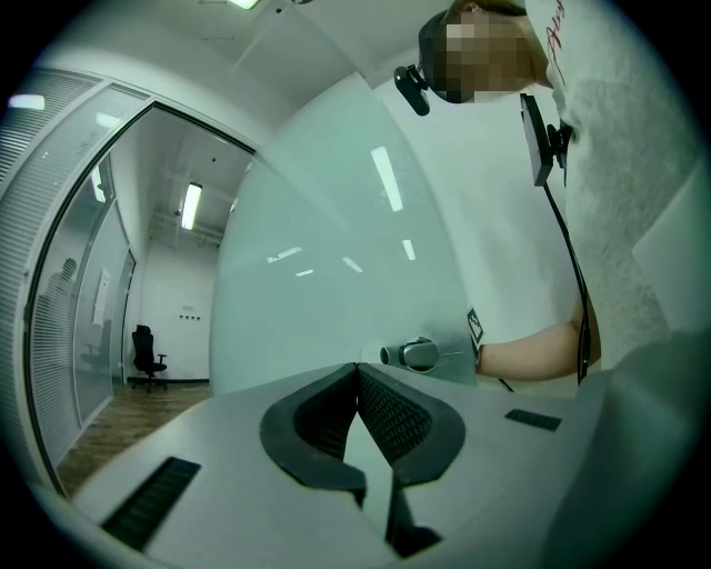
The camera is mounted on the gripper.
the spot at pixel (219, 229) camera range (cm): 306.3
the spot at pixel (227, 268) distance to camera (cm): 64.8
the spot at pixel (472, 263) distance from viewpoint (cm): 33.9
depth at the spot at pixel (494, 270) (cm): 30.8
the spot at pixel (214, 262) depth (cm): 325.0
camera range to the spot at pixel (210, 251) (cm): 318.3
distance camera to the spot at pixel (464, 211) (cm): 36.3
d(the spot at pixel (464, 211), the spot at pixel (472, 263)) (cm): 14.0
